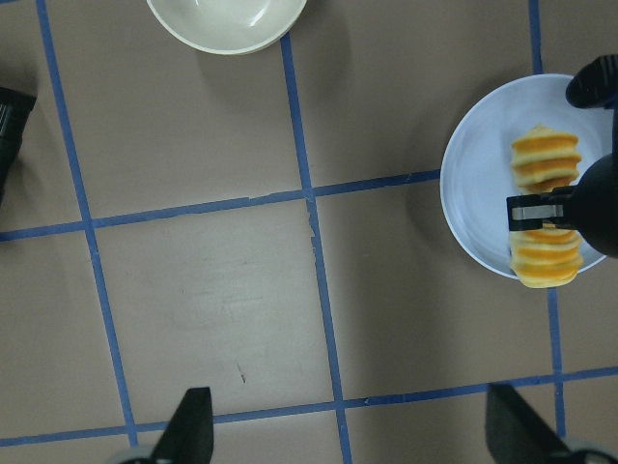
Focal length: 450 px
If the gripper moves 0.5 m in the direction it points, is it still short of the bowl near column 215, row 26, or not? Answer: No.
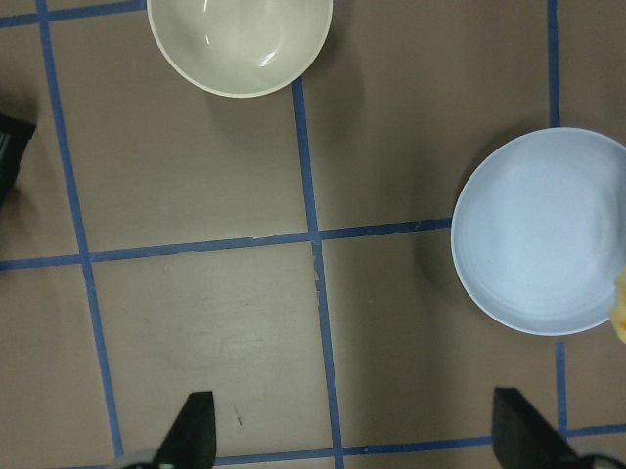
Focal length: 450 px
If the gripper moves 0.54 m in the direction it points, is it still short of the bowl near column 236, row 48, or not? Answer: No.
